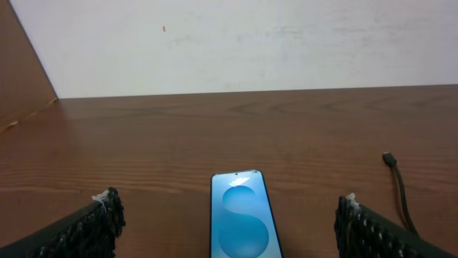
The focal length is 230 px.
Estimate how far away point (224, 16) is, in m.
0.518
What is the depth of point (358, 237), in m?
0.085
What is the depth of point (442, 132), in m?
0.401
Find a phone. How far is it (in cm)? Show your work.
Location: (244, 236)
Opposite edges: (211, 213), (272, 213)
Apparent size = 272 − 211 = 61 px
Actual size ≈ 7.1 cm
Distance = focal length × actual size ÷ apparent size = 230 × 7.1 ÷ 61 = 26.8 cm
